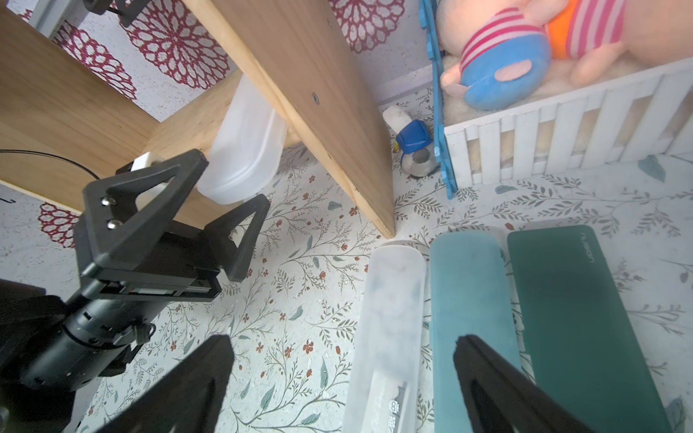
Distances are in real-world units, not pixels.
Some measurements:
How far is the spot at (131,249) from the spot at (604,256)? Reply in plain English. The 3D distance between the spot at (131,249) and the spot at (604,256) comes to 39.5 cm.
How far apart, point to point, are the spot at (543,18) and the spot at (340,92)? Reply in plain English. The direct distance between the spot at (543,18) and the spot at (340,92) works out to 20.8 cm.
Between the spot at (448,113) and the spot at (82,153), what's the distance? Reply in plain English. The 3D distance between the spot at (448,113) and the spot at (82,153) comes to 52.9 cm.
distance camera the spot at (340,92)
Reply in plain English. The spot at (340,92) has a depth from the camera of 27.5 cm.
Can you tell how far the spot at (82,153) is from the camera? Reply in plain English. The spot at (82,153) appears at a camera distance of 35.9 cm.
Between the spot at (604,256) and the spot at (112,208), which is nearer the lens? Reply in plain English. Comparing the spot at (112,208) with the spot at (604,256), the nearer to the camera is the spot at (112,208).
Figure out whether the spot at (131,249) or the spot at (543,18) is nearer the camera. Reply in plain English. Between the spot at (131,249) and the spot at (543,18), the nearer to the camera turns out to be the spot at (131,249).
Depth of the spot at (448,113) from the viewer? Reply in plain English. The z-distance from the camera to the spot at (448,113) is 31.7 cm.
